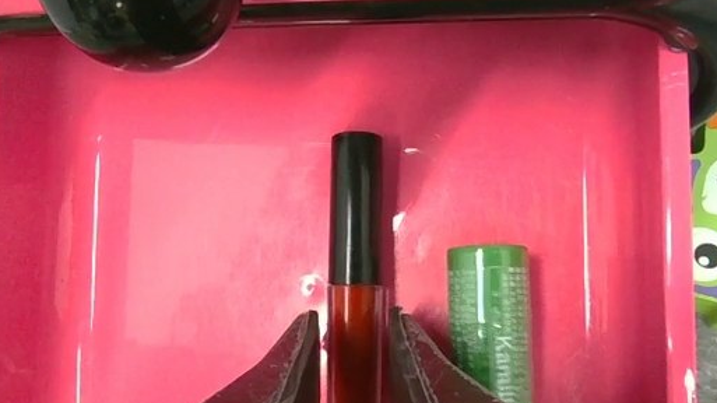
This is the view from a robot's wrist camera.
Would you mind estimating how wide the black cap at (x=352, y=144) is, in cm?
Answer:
1.2
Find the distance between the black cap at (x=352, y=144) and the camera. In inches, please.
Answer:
6.0
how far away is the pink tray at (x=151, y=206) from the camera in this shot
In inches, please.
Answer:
7.0
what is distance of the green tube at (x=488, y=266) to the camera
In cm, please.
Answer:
13.8
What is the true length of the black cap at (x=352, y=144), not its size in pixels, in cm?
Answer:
3.8
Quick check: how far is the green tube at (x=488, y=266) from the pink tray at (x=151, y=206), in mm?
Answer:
100
